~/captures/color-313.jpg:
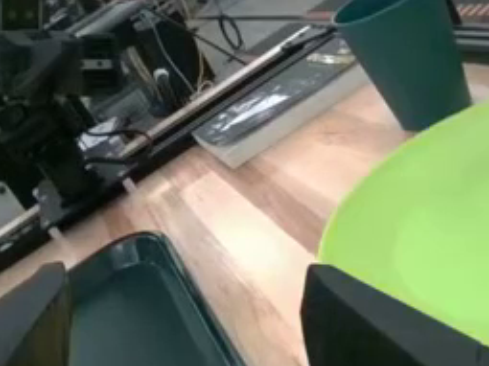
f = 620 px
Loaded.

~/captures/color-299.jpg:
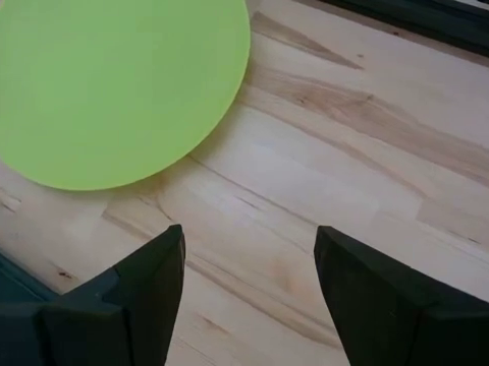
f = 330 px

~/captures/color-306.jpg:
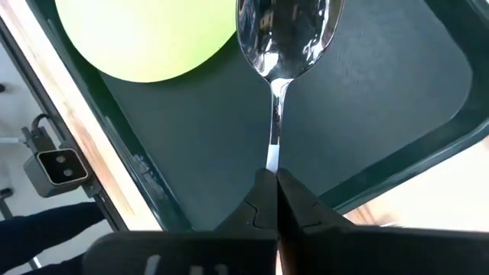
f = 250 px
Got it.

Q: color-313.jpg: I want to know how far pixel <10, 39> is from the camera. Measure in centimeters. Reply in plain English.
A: Pixel <10, 39> sits about 54.2 cm away.
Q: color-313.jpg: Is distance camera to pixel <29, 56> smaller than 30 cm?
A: nope
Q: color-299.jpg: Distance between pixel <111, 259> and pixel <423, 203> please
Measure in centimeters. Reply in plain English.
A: It's about 24.2 cm.
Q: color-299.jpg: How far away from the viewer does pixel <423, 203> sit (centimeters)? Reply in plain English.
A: Looks like 25.0 cm.
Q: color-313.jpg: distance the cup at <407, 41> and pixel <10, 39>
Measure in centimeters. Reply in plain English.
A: I'd say 33.8 cm.
